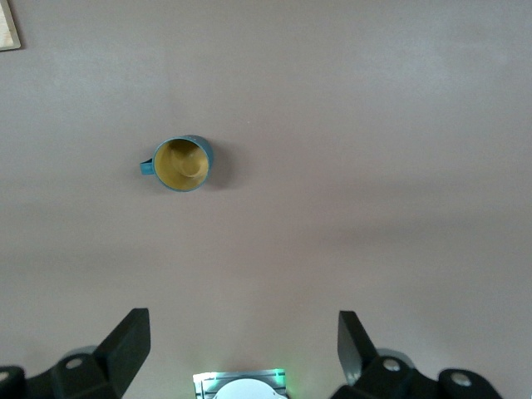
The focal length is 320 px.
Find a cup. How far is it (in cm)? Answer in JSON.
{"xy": [181, 161], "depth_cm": 56.3}
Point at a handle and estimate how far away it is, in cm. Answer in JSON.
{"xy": [146, 166], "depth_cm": 48.3}
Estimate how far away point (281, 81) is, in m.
0.536
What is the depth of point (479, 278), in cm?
65.4
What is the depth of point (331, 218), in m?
0.605
